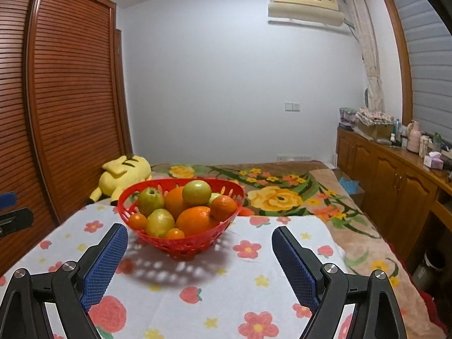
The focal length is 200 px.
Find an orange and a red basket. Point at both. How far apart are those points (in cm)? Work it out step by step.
Orange: at (193, 221), depth ≈ 33.1 cm
Red basket: at (182, 250), depth ≈ 31.1 cm
Difference in the image plane ≈ 4.9 cm
Depth difference = 33.1 − 31.1 = 2.0 cm
Distance = √(difference in the image plane² + depth difference²) = √(4.9² + 2.0²) = 5.3 cm
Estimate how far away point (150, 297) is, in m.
0.260
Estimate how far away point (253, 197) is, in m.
1.084
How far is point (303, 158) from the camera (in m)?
2.098
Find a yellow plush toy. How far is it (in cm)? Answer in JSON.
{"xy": [124, 172], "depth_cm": 111.1}
